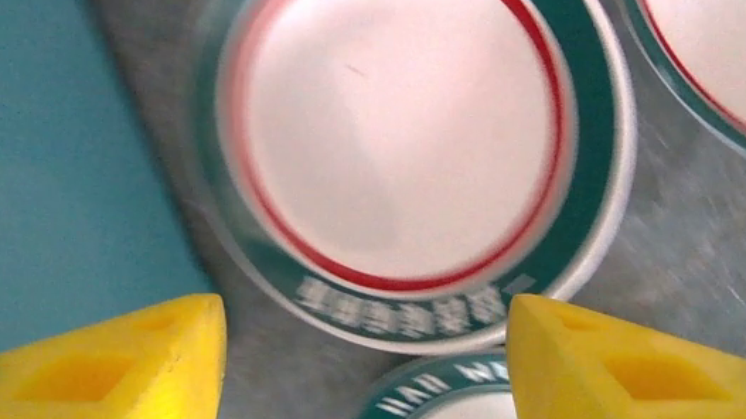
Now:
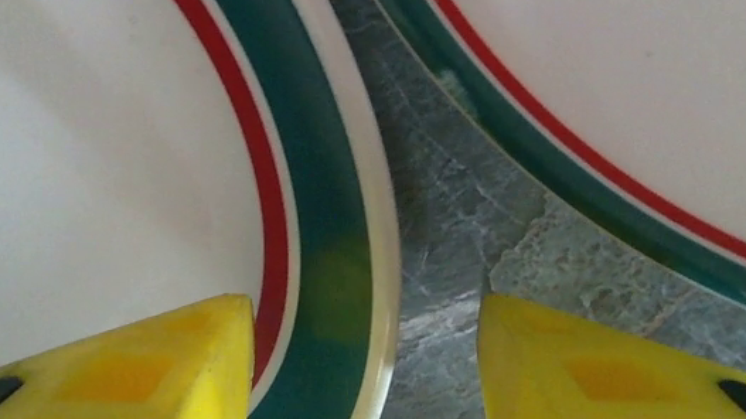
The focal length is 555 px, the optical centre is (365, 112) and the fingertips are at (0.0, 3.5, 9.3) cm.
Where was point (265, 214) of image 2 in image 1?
[554, 162]
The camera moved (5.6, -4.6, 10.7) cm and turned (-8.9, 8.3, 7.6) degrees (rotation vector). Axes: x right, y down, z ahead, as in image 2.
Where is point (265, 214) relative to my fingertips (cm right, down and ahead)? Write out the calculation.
Same point in image 1: (554, 162)
Lens distortion: small
With the camera's turn undone = (554, 162) rotated by (8.9, -8.3, -7.6) degrees = (467, 56)
Parallax in x = 467 - 265 = 202 px
Pixels from centre = 467 - 365 = 102 px
Depth = (focal length × move right - pixels from centre × move ahead) / parallax = (555 × 5.6 - 102 × 10.7) / 202 = (3108 - 1091.4) / 202 = 2016.6 / 202 = 10.0 cm
Right of the camera = (x - centre x) × depth / focal length = (265 - 365) × 10.0 / 555 = -1.8 cm
Down from the camera = (y - centre y) × depth / focal length = (214 - 112) × 10.0 / 555 = 1.8 cm
Offset = (right, down, depth) - fingertips = (-1.8, 1.8, 10.0) - (0.0, 3.5, 9.3) = (-1.8, -1.7, 0.7) cm
Between the fingers? maybe
